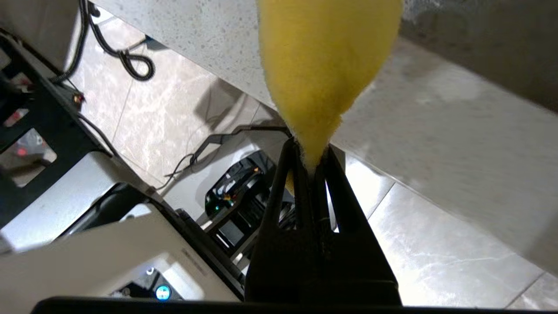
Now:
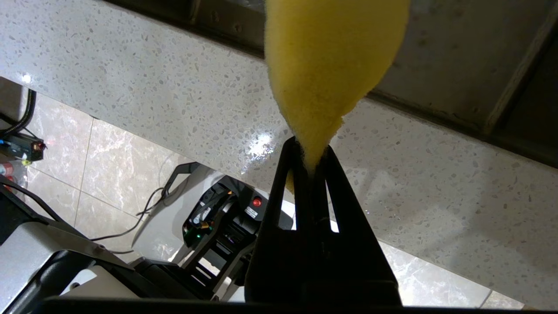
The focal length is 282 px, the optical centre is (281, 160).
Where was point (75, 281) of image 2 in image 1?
[131, 212]
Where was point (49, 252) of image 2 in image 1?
[111, 182]
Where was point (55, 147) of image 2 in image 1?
[93, 102]
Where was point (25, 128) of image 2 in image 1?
[68, 79]
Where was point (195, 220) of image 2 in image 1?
[218, 191]
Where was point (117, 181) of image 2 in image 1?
[146, 143]
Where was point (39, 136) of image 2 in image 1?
[80, 89]
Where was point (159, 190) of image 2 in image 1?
[189, 156]
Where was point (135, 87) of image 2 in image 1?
[227, 31]
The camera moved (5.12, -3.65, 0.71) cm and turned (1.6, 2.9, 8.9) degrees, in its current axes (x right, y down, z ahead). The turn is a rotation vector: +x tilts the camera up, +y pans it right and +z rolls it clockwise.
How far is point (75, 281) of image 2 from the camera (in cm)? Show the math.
In image 1: (131, 212)
Lens distortion: small
Corrected for the turn = (131, 212) rotated by (-1.6, -2.9, -8.9) degrees = (122, 246)
Shift in x = 122 - 75 = 47 px
Pixels from centre = 122 - 281 = -159 px
Depth = (focal length · move right - pixels from centre · move ahead) / shift = (282 · 5.12 - (-159) · 0.71) / 47 = (1443.84 - (-112.89)) / 47 = 1556.73 / 47 = 33.1 cm
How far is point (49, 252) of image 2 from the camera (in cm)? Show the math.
In image 1: (111, 182)
Lens distortion: small
Corrected for the turn = (111, 182) rotated by (-1.6, -2.9, -8.9) degrees = (97, 219)
Shift in x = 97 - 49 = 48 px
Pixels from centre = 97 - 281 = -184 px
Depth = (focal length · move right - pixels from centre · move ahead) / shift = (282 · 5.12 - (-184) · 0.71) / 48 = (1443.84 - (-130.64)) / 48 = 1574.48 / 48 = 32.8 cm
